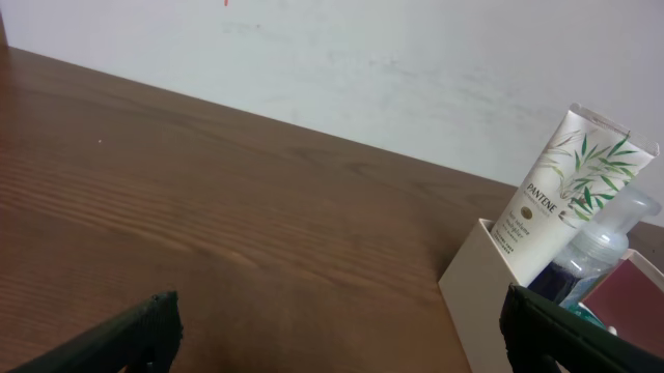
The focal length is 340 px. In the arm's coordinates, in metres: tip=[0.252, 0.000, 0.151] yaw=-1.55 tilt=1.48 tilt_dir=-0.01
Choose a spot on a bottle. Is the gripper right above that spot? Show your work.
Bottle: pixel (596, 249)
Spot straight below the gripper: below the picture
Offset right in the picture ≈ 0.238 m
Offset up in the picture ≈ 0.144 m
Picture right, in the arm's axes = (cos(yaw), sin(yaw)) = (cos(-1.55), sin(-1.55)) = (0.021, -1.000)
Picture up, in the arm's axes = (-sin(yaw), cos(yaw)) = (1.000, 0.021)
Move = offset right · picture right + offset up · picture up = 0.238 · (0.021, -1.000) + 0.144 · (1.000, 0.021) = (0.149, -0.235) m
Goal = tip + move = (0.252, 0.000) + (0.149, -0.235) = (0.401, -0.235) m
Length of the move = √(0.149² + (-0.235)²) = 0.278 m
Lined up (within 0.02 m)? 0.278 ≥ 0.02, so no
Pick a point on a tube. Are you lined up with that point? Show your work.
Tube: pixel (593, 159)
Spot straight below the gripper: below the picture
Offset right in the picture ≈ 0.180 m
Offset up in the picture ≈ 0.145 m
Picture right, in the arm's axes = (cos(yaw), sin(yaw)) = (cos(-1.55), sin(-1.55)) = (0.021, -1.000)
Picture up, in the arm's axes = (-sin(yaw), cos(yaw)) = (1.000, 0.021)
Move = offset right · picture right + offset up · picture up = 0.180 · (0.021, -1.000) + 0.145 · (1.000, 0.021) = (0.149, -0.177) m
Goal = tip + move = (0.252, 0.000) + (0.149, -0.177) = (0.401, -0.177) m
Length of the move = √(0.149² + (-0.177)²) = 0.231 m
Lined up (within 0.02 m)? 0.231 ≥ 0.02, so no
